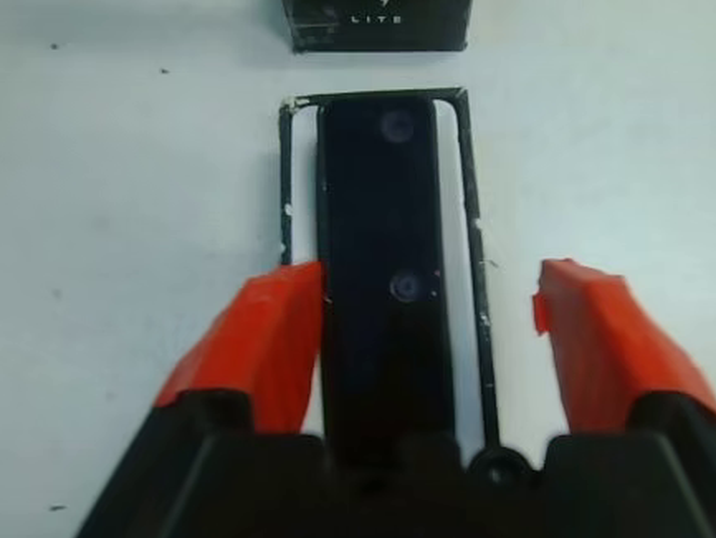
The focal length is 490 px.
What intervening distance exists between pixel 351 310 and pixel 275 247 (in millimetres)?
38

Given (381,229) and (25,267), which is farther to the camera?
(25,267)

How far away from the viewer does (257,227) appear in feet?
0.48

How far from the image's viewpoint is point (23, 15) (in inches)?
6.83

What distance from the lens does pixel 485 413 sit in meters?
0.11

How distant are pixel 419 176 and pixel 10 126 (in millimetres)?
121

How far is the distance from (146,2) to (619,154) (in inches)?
6.05

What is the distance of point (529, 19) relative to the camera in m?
0.16

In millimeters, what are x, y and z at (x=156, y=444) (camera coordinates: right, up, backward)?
(-27, -24, -70)

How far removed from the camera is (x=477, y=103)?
154 millimetres

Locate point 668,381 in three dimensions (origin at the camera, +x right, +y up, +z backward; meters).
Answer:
(0.047, -0.017, -0.068)

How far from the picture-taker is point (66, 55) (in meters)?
0.17

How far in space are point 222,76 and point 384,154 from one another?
2.57 inches

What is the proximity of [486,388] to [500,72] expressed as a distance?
0.337 feet

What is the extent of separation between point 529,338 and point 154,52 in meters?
0.14

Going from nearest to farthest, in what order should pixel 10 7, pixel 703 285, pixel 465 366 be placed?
1. pixel 465 366
2. pixel 703 285
3. pixel 10 7

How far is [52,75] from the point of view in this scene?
166 millimetres

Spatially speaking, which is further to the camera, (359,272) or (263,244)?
(263,244)

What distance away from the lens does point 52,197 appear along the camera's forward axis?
0.15 metres

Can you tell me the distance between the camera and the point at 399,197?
4.85 inches

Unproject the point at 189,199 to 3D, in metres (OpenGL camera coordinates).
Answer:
(-0.047, 0.019, -0.150)

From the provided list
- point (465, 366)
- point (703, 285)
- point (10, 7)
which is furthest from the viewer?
point (10, 7)

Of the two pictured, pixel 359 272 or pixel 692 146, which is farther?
pixel 692 146
